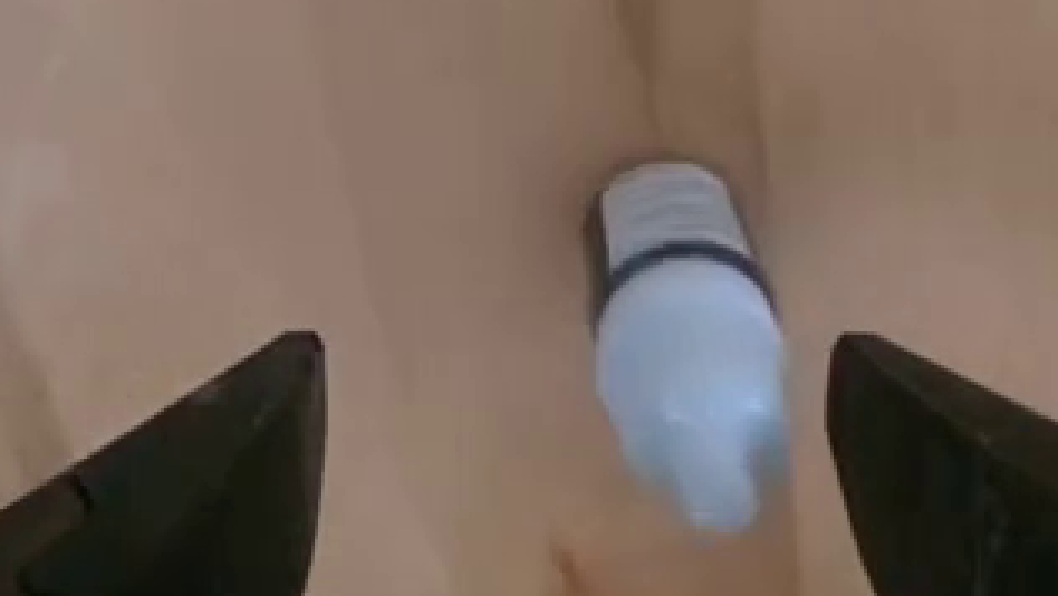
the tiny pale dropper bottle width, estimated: 1.7 cm.
